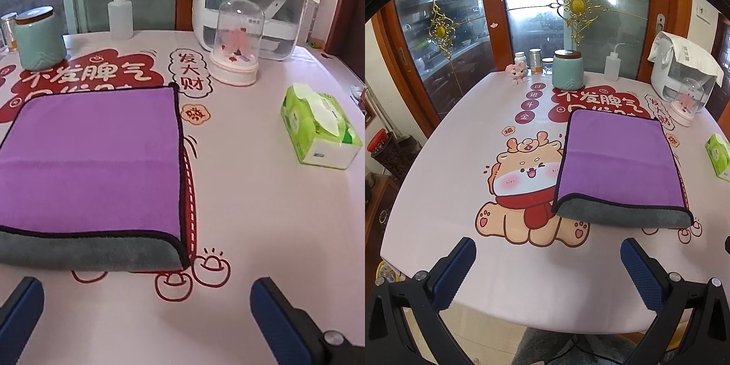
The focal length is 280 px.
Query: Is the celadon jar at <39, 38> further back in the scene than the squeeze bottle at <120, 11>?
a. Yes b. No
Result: b
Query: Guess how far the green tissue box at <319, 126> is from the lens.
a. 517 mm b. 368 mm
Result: b
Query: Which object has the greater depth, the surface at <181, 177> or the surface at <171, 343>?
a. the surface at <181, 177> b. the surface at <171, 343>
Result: a
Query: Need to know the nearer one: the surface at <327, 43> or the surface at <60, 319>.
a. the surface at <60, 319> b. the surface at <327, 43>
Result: a
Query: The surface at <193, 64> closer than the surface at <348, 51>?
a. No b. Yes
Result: b
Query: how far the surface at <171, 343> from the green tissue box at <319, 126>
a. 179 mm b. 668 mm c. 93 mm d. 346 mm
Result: d
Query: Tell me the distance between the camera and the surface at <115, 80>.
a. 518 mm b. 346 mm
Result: a
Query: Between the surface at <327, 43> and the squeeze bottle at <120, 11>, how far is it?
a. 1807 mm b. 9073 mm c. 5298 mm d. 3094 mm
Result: d
